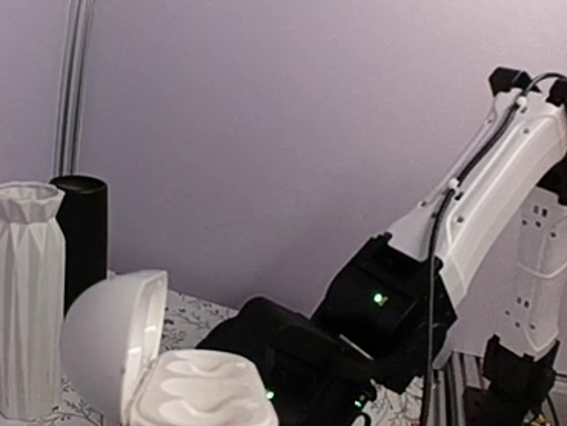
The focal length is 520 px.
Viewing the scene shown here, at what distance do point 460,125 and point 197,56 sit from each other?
16.61 inches

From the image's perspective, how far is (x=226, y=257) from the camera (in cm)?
87.0

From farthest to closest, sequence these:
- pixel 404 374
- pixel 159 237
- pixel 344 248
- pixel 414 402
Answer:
pixel 159 237
pixel 344 248
pixel 414 402
pixel 404 374

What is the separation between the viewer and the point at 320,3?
0.746m

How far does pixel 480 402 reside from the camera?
663mm

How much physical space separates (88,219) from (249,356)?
1.181 ft

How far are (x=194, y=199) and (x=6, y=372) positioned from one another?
47.1cm

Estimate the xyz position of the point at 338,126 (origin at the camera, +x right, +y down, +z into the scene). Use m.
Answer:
(0.084, -0.128, 0.780)

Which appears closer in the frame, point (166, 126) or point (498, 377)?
point (498, 377)

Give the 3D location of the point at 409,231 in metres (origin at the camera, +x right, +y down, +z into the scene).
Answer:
(0.088, 0.013, 0.362)

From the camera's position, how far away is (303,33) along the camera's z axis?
2.500 feet

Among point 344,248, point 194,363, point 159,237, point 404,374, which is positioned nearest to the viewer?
point 194,363

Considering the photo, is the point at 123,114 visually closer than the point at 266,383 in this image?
No

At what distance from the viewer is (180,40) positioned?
810mm

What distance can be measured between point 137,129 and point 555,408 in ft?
2.635

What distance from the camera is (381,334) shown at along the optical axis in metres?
0.324

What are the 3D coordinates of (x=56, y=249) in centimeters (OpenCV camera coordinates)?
(-20.6, 3.5, 44.5)

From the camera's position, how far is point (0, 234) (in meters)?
0.417

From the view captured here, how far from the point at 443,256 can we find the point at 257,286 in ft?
1.831

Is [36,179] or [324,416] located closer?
[324,416]

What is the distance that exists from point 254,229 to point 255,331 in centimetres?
55.7

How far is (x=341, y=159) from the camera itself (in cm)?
79.0

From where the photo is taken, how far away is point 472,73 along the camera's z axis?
715mm
